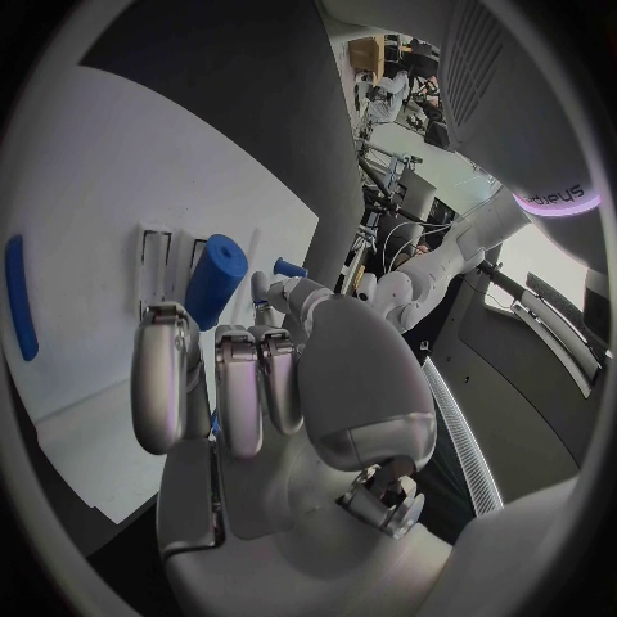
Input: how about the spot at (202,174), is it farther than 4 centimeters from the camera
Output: Yes.
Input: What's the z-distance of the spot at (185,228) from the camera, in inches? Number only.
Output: 4.1
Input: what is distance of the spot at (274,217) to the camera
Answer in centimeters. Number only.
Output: 19.2
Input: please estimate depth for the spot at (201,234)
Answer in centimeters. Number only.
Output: 12.0
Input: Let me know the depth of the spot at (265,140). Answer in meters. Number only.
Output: 0.134
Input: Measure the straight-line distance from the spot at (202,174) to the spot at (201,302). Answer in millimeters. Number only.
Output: 76
